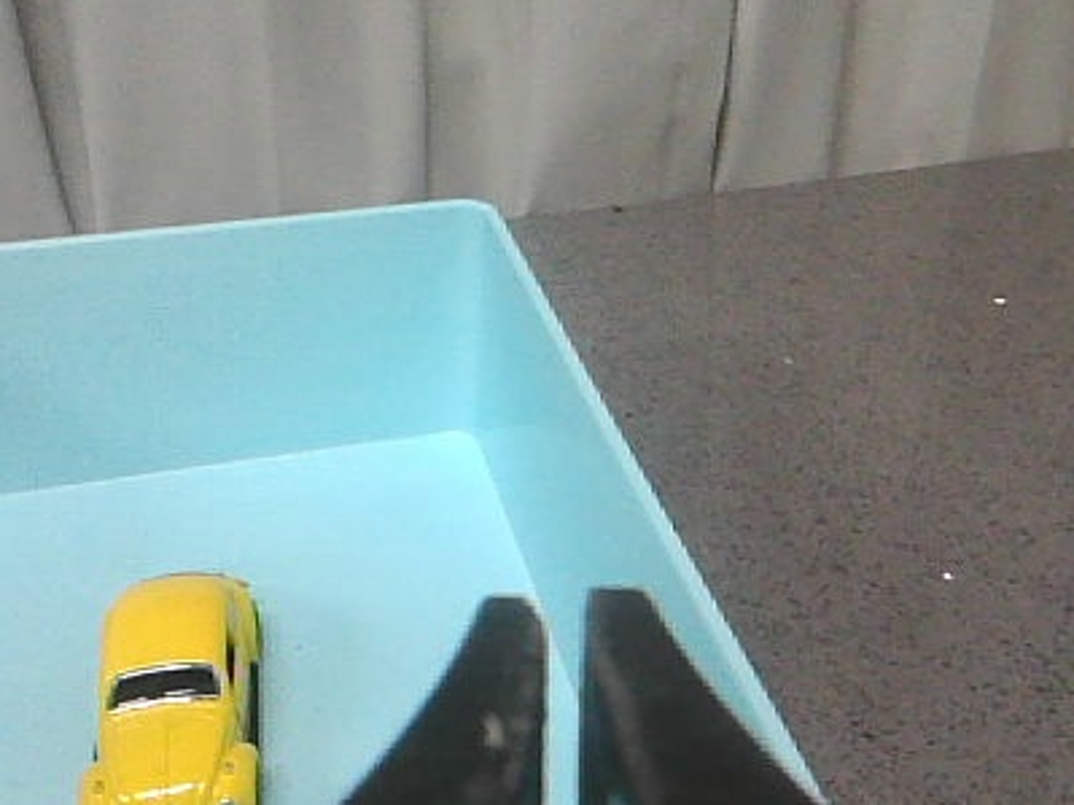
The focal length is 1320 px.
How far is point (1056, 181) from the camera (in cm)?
78.4
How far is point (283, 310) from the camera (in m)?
0.491
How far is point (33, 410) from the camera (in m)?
0.484
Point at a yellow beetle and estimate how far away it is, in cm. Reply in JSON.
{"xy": [179, 728], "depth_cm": 36.6}
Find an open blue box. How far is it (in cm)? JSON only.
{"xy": [598, 415], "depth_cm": 37.2}
